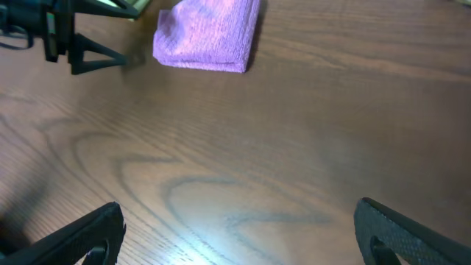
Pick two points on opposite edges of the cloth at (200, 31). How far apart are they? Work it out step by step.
True size ≈ 14.9 cm
Edges: (157, 28), (253, 36)
Size in pixels = √((253 - 157)² + (36 - 28)²) = 96 px
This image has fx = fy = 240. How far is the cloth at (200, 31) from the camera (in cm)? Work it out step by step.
Depth = focal length · true size / size in pixels = 240 · 14.9 / 96 = 37.2 cm
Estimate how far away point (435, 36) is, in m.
0.276
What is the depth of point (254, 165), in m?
0.286
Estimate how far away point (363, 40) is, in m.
0.302
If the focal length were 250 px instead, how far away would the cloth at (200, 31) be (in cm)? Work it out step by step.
Depth = focal length · true size / size in pixels = 250 · 14.9 / 96 = 38.8 cm
